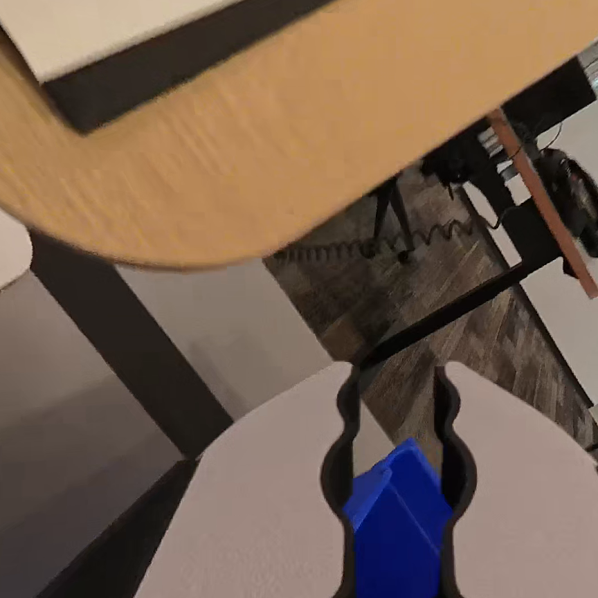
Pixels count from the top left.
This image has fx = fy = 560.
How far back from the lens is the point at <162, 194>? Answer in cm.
12.7 cm.
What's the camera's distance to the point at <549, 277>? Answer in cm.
422.3 cm.
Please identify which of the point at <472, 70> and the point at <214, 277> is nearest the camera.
The point at <472, 70>.
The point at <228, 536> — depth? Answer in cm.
7.8 cm.
